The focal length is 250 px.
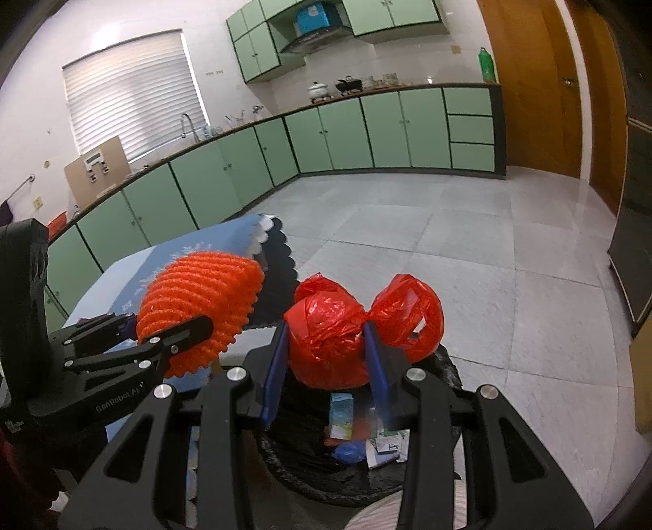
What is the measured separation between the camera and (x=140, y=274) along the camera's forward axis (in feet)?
1.460

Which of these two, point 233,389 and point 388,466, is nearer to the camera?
point 233,389

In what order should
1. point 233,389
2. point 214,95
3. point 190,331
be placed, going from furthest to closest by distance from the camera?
point 214,95, point 190,331, point 233,389

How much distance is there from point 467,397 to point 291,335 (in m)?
0.079

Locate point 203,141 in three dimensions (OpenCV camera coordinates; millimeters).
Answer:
(-1011, -1029, 1682)

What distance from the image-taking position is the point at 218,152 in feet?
5.947

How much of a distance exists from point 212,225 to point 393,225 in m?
1.464

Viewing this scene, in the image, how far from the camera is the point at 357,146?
6.833 ft

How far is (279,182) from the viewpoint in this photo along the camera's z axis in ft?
8.040

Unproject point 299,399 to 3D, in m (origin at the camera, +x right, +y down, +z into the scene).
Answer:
(-0.056, 0.263, 0.445)

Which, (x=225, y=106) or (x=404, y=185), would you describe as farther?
(x=225, y=106)

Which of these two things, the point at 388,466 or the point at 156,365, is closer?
the point at 156,365

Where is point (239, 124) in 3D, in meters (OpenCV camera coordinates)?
(-0.990, -1.615, 2.374)

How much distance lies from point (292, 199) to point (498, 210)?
1615 mm

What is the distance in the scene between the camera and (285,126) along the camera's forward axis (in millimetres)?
2334

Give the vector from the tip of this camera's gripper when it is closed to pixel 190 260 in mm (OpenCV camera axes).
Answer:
(-106, -41, 42)

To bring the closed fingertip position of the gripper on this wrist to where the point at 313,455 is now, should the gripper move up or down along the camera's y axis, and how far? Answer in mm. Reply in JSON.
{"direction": "down", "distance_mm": 338}

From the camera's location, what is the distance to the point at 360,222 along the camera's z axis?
4.733 ft

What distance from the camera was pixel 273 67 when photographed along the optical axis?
6.576 feet

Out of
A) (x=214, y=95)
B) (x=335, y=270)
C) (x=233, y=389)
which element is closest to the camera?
(x=233, y=389)

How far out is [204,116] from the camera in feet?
6.759

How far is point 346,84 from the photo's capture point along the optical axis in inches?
73.10

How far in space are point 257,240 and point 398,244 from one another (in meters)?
0.851

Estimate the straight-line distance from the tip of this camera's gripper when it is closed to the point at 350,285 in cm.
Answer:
90.7

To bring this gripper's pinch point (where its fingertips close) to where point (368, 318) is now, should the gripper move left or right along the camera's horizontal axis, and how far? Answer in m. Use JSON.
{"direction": "right", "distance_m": 0.019}

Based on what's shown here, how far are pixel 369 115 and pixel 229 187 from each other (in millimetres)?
1360

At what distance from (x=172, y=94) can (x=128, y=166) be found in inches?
38.80
